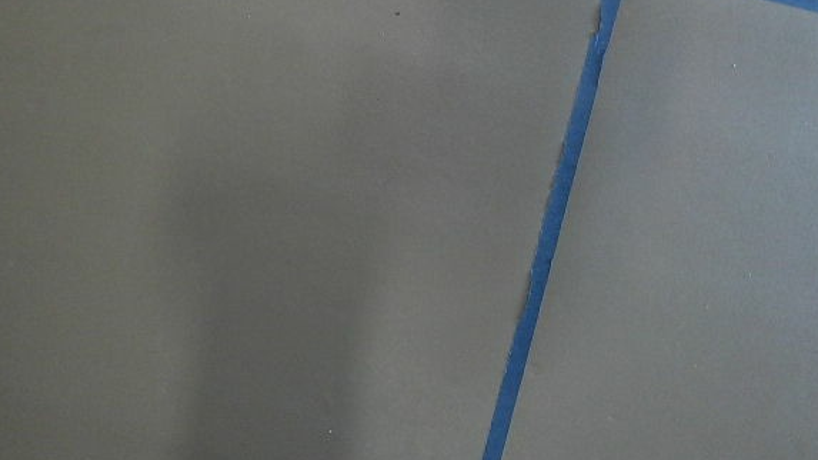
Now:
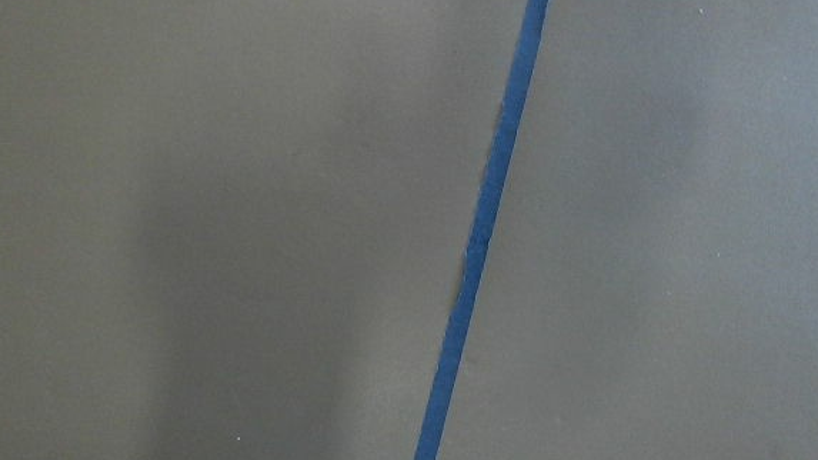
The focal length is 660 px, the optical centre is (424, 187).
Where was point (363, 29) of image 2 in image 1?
[445, 77]
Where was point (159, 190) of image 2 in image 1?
[266, 213]
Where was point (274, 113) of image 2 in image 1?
[368, 148]
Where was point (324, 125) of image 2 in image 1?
[410, 158]
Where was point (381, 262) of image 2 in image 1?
[458, 278]
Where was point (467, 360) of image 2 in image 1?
[531, 365]
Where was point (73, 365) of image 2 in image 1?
[186, 365]
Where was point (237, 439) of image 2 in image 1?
[329, 432]
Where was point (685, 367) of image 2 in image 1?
[721, 373]
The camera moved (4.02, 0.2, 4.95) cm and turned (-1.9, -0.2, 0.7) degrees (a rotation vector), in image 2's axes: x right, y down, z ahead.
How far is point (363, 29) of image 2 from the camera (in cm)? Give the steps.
Same point in image 1: (445, 77)
Lens distortion: small
With the camera's turn undone = (445, 77) rotated by (1.9, 0.2, -0.7) degrees = (446, 54)
Parallax in x = 446 − 363 = 83 px
Pixels from centre = 446 − 424 = 22 px
Depth = (focal length × move right − pixels from centre × move ahead) ÷ parallax = (660 × 4.02 − 22 × 4.95) ÷ 83 = (2653.2 − 108.9) ÷ 83 = 2544.3 ÷ 83 = 30.7 cm
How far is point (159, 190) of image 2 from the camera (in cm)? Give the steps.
Same point in image 1: (266, 213)
Lens distortion: small
With the camera's turn undone = (266, 213) rotated by (1.9, 0.2, -0.7) degrees = (269, 193)
Parallax in x = 269 − 159 = 110 px
Pixels from centre = 269 − 424 = -155 px
Depth = (focal length × move right − pixels from centre × move ahead) ÷ parallax = (660 × 4.02 − (-155) × 4.95) ÷ 110 = (2653.2 − (-767.25)) ÷ 110 = 3420.45 ÷ 110 = 31.1 cm
